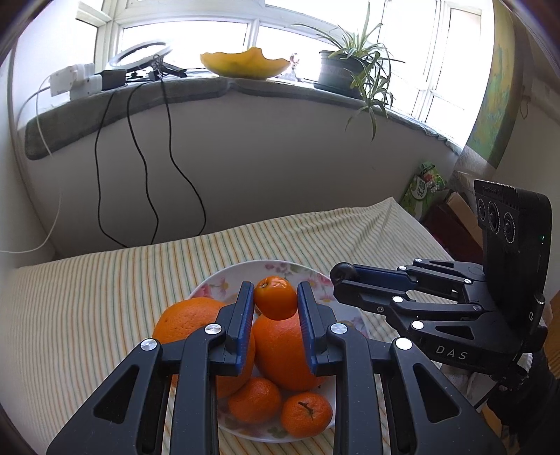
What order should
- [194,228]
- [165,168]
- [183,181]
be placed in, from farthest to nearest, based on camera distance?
1. [194,228]
2. [183,181]
3. [165,168]

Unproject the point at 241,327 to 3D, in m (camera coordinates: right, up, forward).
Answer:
(-0.014, -0.039, 0.081)

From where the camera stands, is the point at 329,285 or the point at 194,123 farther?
the point at 194,123

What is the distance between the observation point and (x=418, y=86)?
4.110ft

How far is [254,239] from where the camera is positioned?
29.5 cm

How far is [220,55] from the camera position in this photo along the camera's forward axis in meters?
0.272

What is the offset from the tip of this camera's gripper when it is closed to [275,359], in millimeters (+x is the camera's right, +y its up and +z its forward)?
(0, -53, 0)

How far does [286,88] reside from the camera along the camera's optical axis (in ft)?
1.132

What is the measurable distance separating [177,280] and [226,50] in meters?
0.375

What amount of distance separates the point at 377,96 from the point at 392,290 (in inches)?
14.85

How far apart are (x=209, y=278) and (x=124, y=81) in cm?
41.9

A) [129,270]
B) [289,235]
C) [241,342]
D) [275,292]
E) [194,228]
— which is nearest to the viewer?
[241,342]

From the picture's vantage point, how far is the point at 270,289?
0.385 ft

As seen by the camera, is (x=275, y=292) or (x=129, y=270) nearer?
(x=275, y=292)

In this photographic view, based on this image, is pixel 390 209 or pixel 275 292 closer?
pixel 275 292

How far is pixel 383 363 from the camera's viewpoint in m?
0.062

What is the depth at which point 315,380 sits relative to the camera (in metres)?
0.128

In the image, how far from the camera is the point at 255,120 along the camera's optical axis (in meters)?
0.366

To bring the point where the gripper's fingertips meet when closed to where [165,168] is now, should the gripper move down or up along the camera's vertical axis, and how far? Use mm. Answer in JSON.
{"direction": "up", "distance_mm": 151}

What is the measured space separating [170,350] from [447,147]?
43.44 inches

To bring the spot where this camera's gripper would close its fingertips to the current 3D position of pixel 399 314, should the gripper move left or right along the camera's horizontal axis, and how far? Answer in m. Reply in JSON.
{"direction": "right", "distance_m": 0.075}

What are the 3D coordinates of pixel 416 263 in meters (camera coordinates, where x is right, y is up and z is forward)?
(0.127, -0.028, 0.164)

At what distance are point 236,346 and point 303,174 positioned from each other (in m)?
0.475

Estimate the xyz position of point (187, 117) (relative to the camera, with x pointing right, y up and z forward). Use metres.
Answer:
(-0.150, 0.196, 0.305)

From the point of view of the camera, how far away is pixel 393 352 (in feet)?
0.204

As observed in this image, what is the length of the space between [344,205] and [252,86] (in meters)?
0.455

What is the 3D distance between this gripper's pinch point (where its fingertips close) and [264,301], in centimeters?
1.5
